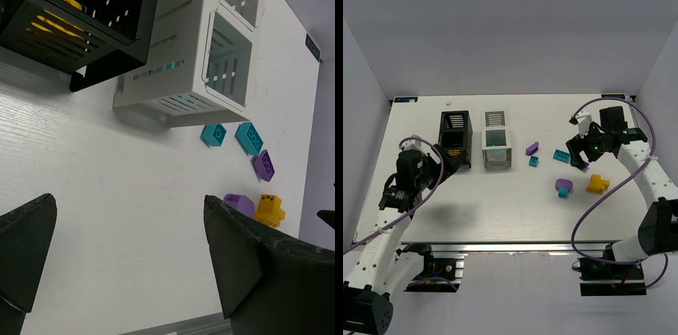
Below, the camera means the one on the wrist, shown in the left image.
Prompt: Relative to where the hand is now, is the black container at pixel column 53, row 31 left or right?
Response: Left.

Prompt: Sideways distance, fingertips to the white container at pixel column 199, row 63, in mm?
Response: Right by 61 millimeters.

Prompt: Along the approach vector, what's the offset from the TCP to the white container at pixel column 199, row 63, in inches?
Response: 6.2 inches.

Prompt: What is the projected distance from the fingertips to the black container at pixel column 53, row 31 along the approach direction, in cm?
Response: 13.2 centimeters.

